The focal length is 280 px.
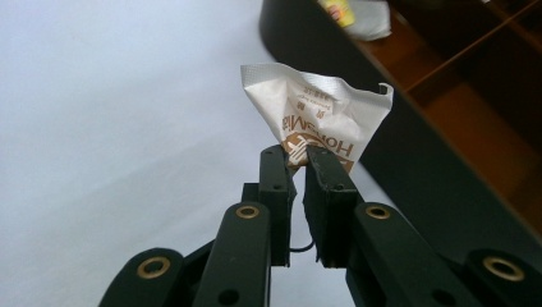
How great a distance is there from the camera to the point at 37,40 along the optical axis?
0.17 meters

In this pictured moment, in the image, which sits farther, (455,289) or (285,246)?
(285,246)

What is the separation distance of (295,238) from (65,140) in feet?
0.46

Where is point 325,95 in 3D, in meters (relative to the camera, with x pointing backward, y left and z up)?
(-0.100, -0.020, 0.021)

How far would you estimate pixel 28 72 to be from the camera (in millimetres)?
163

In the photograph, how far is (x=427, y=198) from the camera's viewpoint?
0.474ft

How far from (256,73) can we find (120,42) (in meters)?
0.13

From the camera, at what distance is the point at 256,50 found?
0.654 ft

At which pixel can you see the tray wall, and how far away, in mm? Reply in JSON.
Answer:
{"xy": [409, 166], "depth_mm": 144}

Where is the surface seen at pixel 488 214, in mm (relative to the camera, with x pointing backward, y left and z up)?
(-119, -95, -27)

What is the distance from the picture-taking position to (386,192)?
170 mm

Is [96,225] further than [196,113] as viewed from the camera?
No

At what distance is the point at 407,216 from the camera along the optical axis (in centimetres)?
16.5

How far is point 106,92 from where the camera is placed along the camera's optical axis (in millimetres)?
167

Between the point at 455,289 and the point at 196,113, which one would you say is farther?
the point at 196,113

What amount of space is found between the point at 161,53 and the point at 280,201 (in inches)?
6.12

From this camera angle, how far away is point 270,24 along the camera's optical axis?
0.592 ft

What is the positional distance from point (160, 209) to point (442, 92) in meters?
0.22
